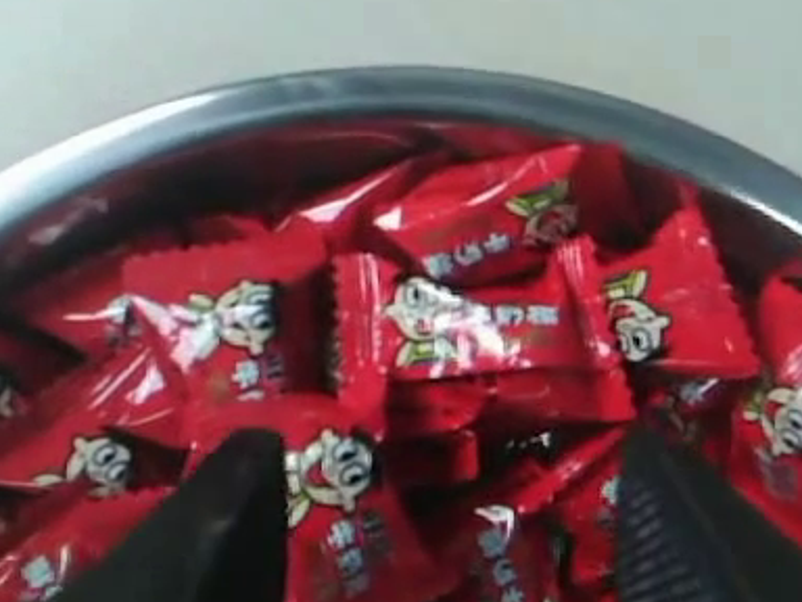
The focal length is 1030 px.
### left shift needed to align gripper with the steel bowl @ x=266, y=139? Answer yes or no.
Yes

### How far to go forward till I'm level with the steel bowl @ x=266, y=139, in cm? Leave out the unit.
5.6

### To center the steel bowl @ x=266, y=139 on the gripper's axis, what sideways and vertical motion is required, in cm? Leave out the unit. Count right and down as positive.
(-2.9, -2.8)

